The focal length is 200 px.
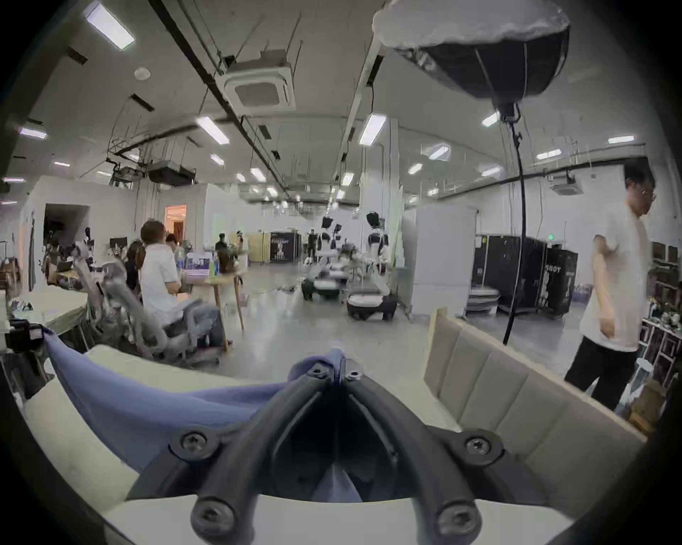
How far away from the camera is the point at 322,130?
5.466 m

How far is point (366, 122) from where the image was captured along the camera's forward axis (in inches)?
121.88

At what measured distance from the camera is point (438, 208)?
2.587 m

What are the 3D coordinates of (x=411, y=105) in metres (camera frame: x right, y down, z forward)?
(1.852, -4.413, 3.920)

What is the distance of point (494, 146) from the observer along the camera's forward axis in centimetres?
466.8

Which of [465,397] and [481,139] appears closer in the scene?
[465,397]

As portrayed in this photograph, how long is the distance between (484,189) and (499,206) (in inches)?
43.47

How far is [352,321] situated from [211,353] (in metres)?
1.857

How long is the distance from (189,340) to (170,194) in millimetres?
7224

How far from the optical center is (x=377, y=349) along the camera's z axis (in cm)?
203.0

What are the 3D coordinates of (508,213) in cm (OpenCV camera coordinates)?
(534.0, -190.5, 484.9)

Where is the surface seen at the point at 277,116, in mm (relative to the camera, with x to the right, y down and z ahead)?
(-1932, -4781, 4784)

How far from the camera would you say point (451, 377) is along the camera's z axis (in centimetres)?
63.0

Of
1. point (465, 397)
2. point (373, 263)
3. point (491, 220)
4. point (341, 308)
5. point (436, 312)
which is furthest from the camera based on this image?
point (491, 220)

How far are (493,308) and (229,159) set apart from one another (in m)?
9.044

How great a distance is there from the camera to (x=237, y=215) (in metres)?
7.016

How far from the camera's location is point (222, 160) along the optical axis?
6.052 m

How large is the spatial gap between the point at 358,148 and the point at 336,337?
6109 millimetres

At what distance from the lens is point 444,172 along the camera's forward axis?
658.0cm

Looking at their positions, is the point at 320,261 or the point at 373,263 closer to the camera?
the point at 373,263

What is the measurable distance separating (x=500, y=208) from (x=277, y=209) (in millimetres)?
7943

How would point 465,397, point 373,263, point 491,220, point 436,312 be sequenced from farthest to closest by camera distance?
point 491,220 > point 373,263 > point 436,312 > point 465,397

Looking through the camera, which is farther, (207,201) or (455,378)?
(207,201)
